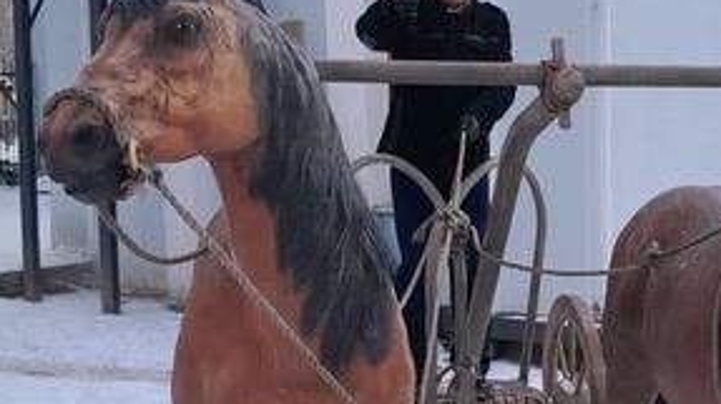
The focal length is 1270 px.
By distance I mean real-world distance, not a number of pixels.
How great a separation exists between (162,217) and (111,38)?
362 inches

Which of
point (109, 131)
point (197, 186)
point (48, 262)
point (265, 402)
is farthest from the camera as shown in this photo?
point (48, 262)

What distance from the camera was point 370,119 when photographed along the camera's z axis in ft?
32.4

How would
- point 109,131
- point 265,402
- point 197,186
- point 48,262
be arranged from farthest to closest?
1. point 48,262
2. point 197,186
3. point 265,402
4. point 109,131

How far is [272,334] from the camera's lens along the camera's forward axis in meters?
2.81

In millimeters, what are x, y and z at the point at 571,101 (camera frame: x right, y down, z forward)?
(611, -291, 3655)

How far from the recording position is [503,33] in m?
4.83

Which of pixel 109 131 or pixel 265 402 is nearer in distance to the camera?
pixel 109 131

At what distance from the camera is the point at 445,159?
16.3 feet

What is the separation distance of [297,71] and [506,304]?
20.7 ft

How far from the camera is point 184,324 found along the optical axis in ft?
9.95

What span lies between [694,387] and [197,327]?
1461mm

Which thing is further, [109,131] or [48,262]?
[48,262]

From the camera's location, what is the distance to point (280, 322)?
2.74 m

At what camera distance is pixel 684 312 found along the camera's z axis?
362 centimetres

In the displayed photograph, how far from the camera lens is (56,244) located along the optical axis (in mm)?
14125

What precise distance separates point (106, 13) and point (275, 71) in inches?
13.6

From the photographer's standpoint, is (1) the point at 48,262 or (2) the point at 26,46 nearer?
(2) the point at 26,46

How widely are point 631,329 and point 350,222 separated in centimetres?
170

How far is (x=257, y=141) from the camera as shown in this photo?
2.61 meters

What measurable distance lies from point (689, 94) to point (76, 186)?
23.9 feet

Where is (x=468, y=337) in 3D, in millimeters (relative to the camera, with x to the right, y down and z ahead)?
(373, 468, 4357)

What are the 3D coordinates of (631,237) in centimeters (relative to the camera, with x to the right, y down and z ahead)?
(95, 12, 439)
